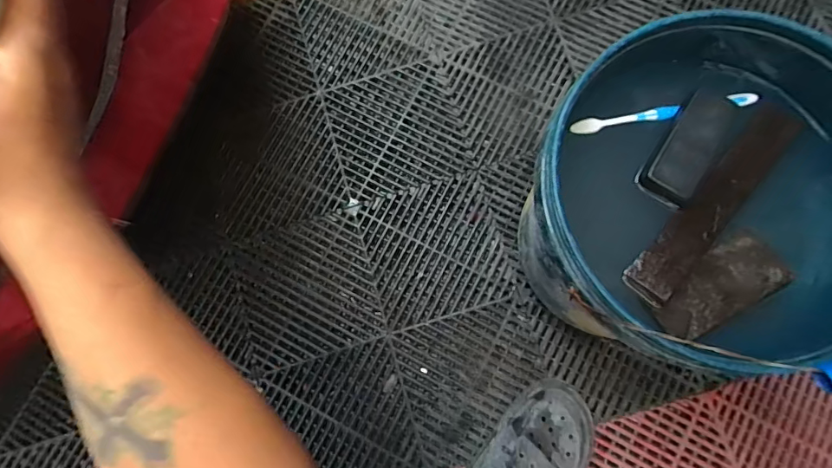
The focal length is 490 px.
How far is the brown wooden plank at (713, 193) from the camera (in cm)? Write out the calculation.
Endpoints: (789, 113), (638, 295)
Actual size ≈ 22.3 cm
Apparent size = √((789 - 638)² + (295 - 113)²) = 236 px
Depth = focal length × actual size / apparent size = 490 × 22.3 / 236 = 46.3 cm
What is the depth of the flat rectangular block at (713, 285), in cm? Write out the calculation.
Endpoints: (658, 324), (777, 253)
Actual size ≈ 12.7 cm
Apparent size = √((777 - 658)² + (324 - 253)²) = 139 px
Depth = focal length × actual size / apparent size = 490 × 12.7 / 139 = 44.8 cm
